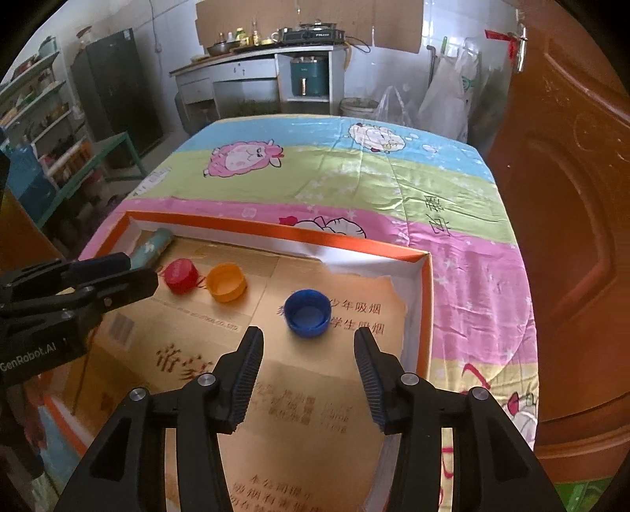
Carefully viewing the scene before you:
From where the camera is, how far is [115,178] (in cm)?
151.2

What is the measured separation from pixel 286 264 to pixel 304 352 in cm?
7.3

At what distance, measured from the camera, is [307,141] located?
0.32 meters

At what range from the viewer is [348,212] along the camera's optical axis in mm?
227

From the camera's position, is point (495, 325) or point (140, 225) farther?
point (140, 225)

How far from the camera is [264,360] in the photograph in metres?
0.15

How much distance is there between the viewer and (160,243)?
204 millimetres

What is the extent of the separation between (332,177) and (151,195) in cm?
24.9

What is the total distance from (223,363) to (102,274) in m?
0.13

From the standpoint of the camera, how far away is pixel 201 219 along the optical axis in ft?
0.63

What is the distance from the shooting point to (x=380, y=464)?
0.342ft

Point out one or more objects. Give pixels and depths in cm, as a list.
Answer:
- upturned blue plastic cap (307, 313): 16.1 cm

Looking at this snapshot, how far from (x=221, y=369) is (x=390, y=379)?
6.3 cm

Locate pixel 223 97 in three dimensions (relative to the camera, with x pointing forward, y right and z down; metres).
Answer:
(1.372, -0.635, -1.258)

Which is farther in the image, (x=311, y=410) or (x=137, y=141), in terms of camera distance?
(x=137, y=141)

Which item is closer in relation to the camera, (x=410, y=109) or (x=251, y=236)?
(x=251, y=236)

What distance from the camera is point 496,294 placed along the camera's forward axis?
6.60 inches

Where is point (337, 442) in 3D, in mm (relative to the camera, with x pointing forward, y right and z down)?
(115, 16, 100)
